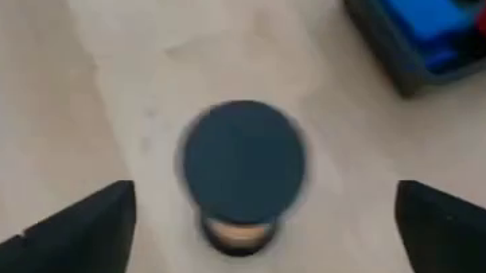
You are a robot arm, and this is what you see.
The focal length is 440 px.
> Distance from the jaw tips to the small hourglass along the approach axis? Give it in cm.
3.6
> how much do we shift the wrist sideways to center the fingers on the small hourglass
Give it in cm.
0.3 to the left
